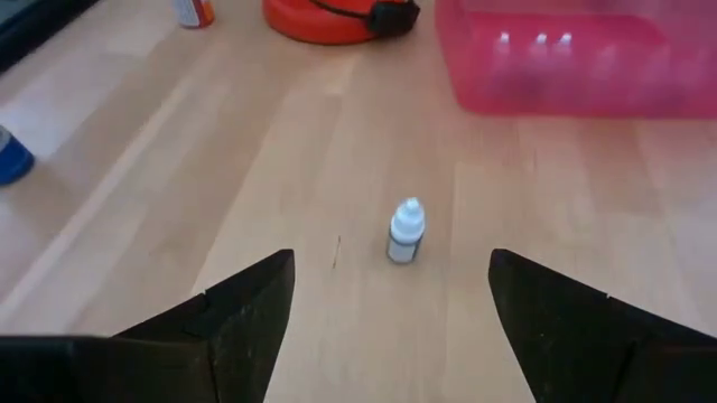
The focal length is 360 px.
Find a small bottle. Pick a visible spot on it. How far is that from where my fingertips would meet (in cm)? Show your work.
Where the fingertips would meet: pixel (395, 268), depth ≈ 11.0 cm
Small bottle: pixel (409, 217), depth ≈ 18.3 cm
Ahead = object depth − fingertip depth = 18.3 − 11.0 = 7.3 cm
Right of the fingertips ≈ 1.4 cm
Down from the fingertips ≈ -1.3 cm
Total distance = √(ahead² + right² + down²) = √(7.3² + 1.4² + (-1.3)²) = 7.5 cm
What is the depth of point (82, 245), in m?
0.21
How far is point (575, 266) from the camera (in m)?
0.21
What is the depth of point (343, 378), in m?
0.17
